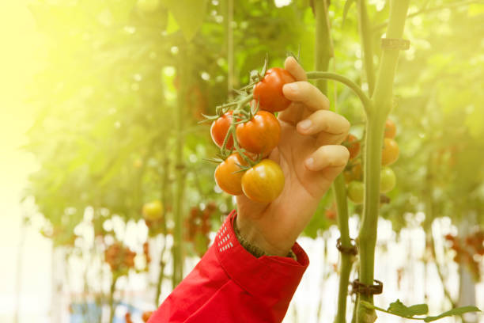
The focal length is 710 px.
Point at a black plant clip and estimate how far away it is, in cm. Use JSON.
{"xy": [367, 288], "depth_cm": 90.2}
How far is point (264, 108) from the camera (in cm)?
88.9
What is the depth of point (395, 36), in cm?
91.6
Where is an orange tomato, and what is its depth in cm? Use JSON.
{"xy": [259, 133], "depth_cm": 85.6}
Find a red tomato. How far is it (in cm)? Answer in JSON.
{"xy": [273, 89], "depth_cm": 86.5}
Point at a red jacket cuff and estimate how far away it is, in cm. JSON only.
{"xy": [260, 268], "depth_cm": 94.9}
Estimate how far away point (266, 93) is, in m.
0.868
